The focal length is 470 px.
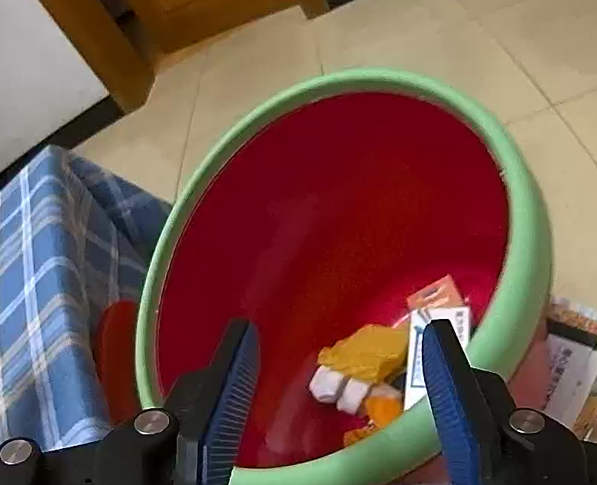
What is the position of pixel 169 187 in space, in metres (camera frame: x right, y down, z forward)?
(-0.394, -0.161, 1.404)

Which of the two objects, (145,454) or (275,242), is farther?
(275,242)

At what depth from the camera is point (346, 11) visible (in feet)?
5.262

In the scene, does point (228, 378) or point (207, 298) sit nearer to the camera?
point (228, 378)

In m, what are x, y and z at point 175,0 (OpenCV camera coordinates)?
(-0.583, -1.082, 1.912)

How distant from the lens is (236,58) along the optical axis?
1757mm

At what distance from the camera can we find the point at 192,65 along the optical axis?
1936 mm

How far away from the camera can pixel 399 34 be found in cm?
134.5

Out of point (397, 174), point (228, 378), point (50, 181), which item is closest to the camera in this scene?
point (228, 378)

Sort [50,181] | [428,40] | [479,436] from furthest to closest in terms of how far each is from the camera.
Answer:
[428,40] → [50,181] → [479,436]

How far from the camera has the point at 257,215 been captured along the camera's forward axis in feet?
1.159

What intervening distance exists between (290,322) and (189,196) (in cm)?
14.7

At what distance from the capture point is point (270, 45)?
1.696 meters

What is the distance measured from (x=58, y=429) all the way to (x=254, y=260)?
20.1cm

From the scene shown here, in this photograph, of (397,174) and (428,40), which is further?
(428,40)

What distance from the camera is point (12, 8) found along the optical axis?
4.962 ft

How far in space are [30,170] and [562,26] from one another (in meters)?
1.252

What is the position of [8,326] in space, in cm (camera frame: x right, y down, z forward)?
(-20.9, 6.3, 29.2)

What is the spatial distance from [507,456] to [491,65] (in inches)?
47.04

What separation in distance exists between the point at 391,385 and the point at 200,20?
6.608ft

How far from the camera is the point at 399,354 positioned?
0.382 meters

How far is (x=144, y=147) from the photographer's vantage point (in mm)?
1663

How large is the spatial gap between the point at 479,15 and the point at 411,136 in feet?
3.936
